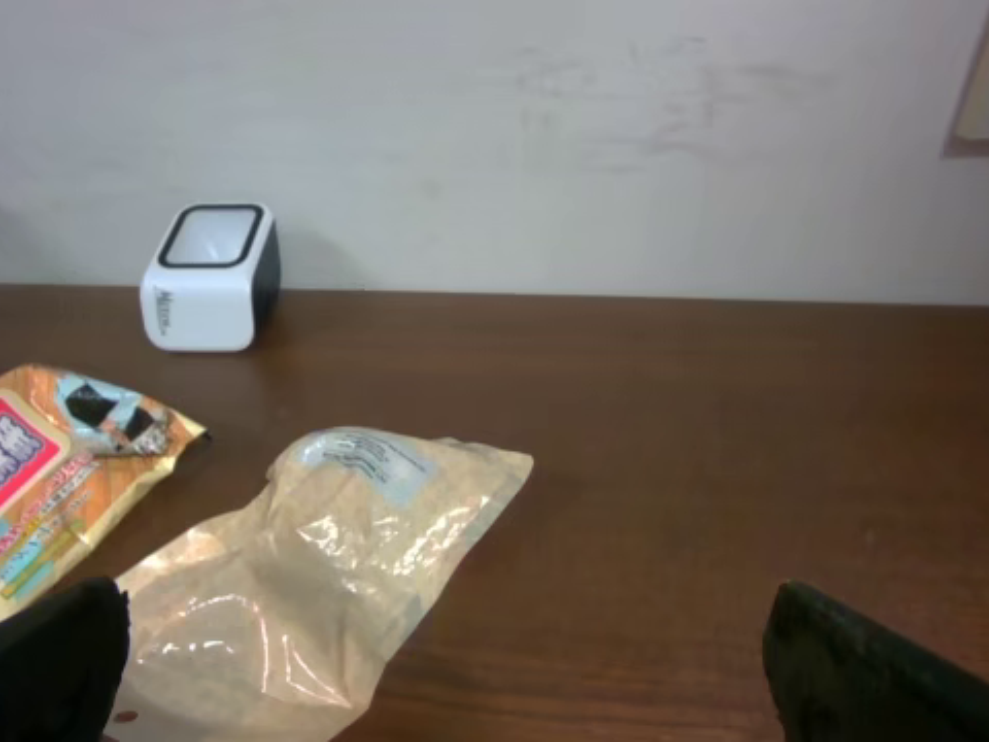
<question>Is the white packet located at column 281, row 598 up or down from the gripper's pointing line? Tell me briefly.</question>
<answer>It's down in the gripper's frame.</answer>
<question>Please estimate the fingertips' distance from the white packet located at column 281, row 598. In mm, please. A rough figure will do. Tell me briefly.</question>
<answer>I estimate 192 mm.</answer>
